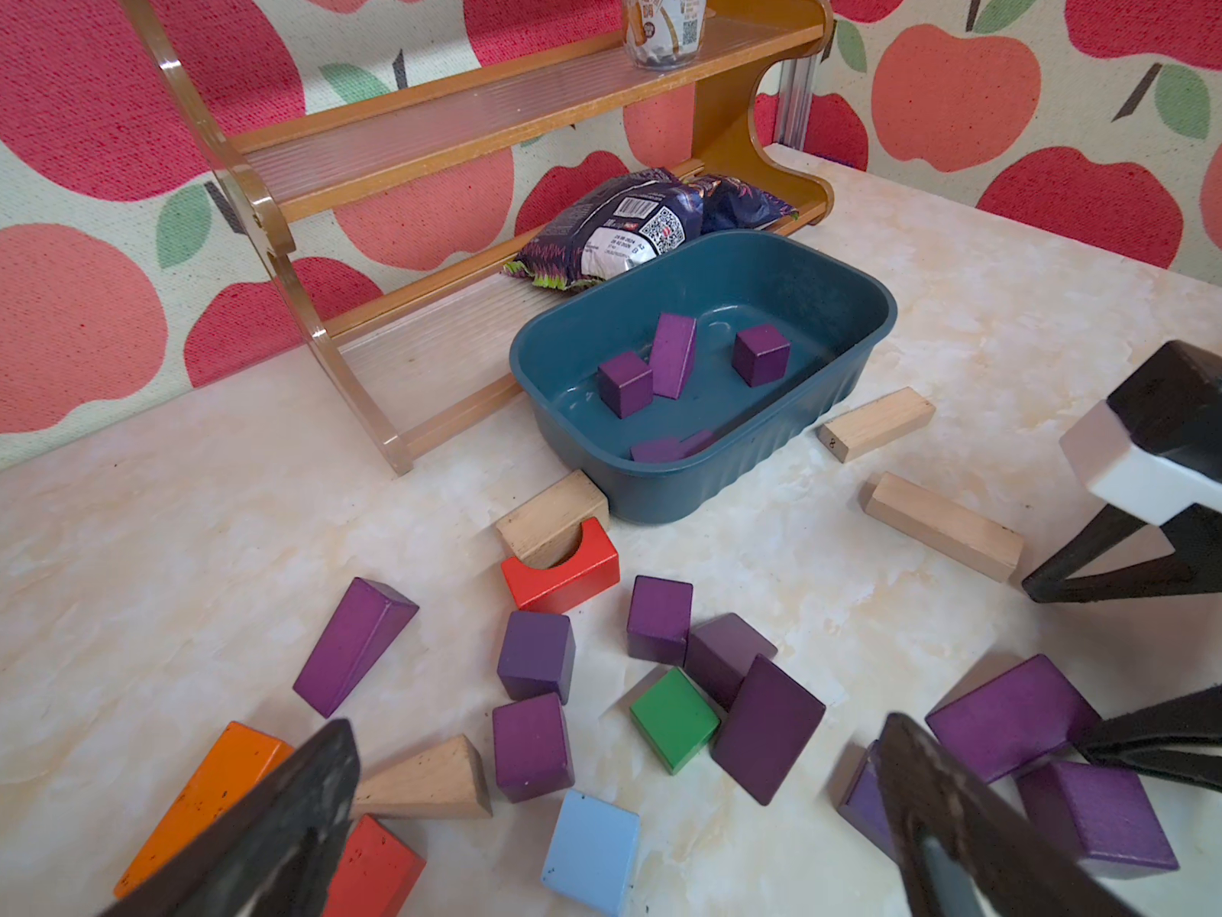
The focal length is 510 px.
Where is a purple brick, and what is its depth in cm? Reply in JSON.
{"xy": [535, 746], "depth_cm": 21.3}
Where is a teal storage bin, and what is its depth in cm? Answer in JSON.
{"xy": [689, 485], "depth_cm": 27.5}
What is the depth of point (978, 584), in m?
0.279
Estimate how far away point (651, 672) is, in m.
0.258
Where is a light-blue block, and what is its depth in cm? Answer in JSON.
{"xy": [592, 842], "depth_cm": 19.0}
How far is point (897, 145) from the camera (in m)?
0.658
